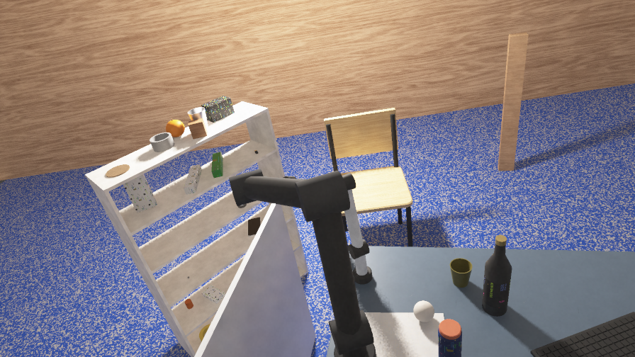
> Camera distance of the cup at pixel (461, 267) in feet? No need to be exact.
5 feet
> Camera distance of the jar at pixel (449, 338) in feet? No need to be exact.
4 feet
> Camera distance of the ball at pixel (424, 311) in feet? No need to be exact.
4 feet
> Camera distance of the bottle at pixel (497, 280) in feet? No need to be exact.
4 feet
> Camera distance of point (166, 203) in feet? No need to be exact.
6 feet
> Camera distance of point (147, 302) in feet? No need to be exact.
8 feet
